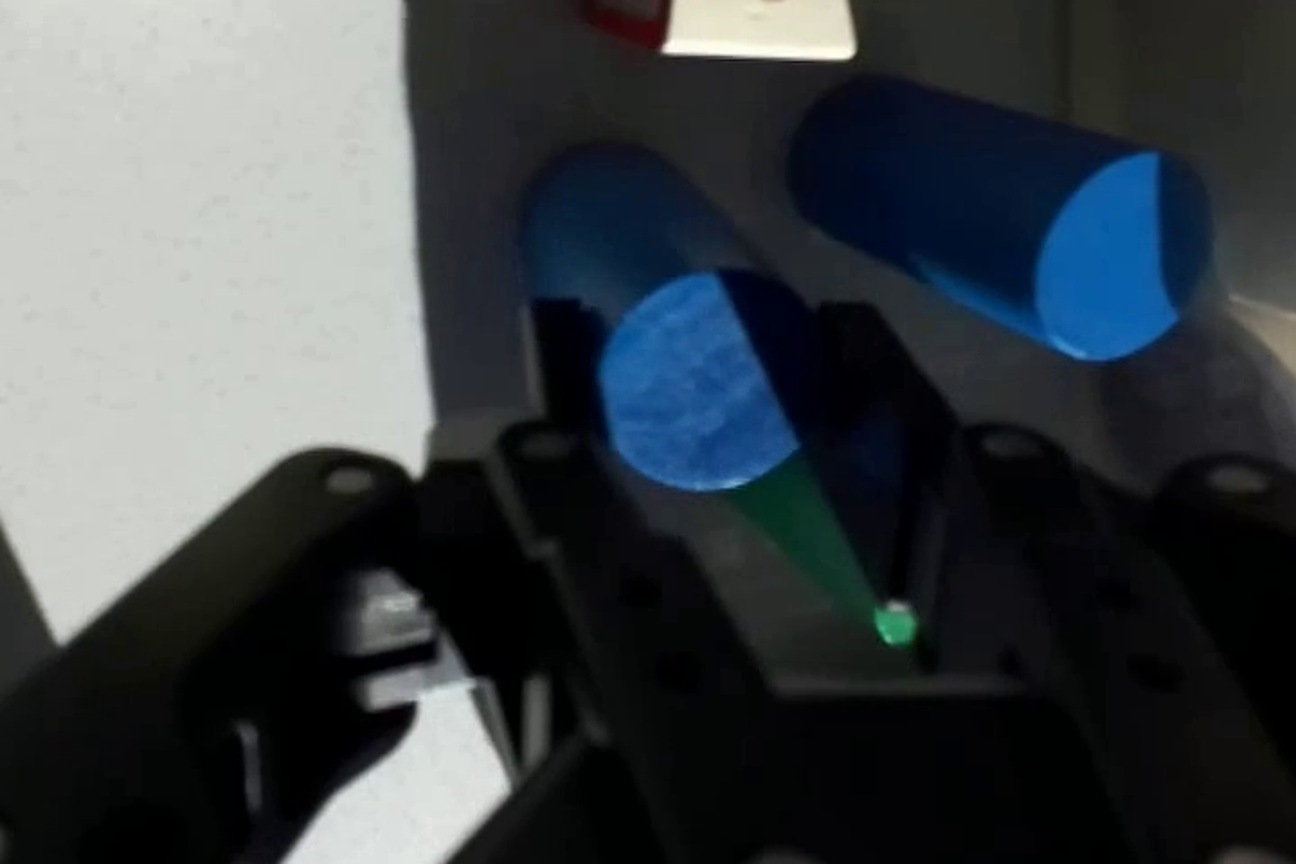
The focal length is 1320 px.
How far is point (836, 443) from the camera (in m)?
0.158
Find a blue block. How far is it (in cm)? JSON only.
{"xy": [1034, 215], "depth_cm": 17.2}
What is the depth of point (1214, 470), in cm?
12.2
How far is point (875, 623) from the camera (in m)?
0.181
